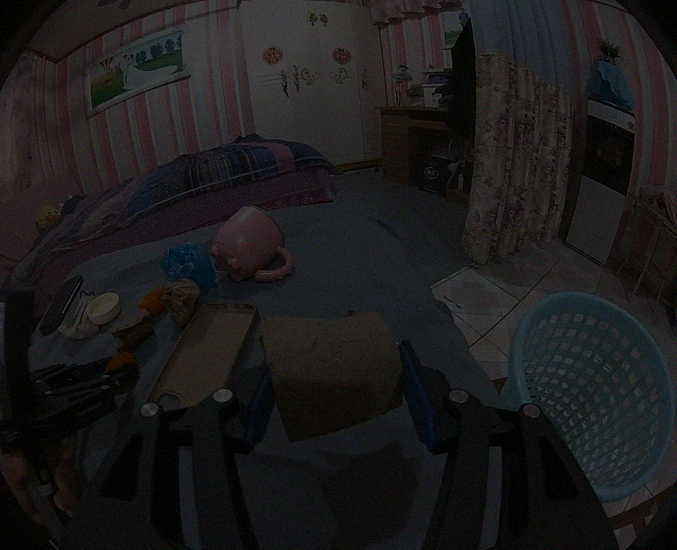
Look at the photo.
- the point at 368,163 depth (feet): 9
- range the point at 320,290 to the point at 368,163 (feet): 10
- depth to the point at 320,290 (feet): 1
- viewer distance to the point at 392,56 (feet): 7
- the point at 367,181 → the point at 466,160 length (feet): 3
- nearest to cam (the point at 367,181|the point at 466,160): point at 466,160
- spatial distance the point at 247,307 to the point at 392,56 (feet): 11
